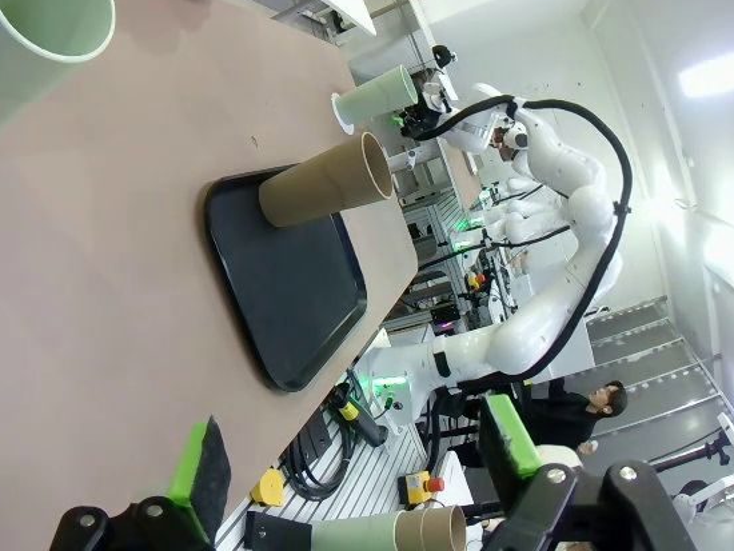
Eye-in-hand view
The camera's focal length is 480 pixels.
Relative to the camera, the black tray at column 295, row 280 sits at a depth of 25.3 inches.
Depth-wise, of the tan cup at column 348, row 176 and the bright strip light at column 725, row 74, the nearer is the tan cup.
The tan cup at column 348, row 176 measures 2.7 inches across.
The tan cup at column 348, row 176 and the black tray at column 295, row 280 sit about 6.8 inches from each other.
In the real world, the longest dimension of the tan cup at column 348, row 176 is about 6.7 inches.
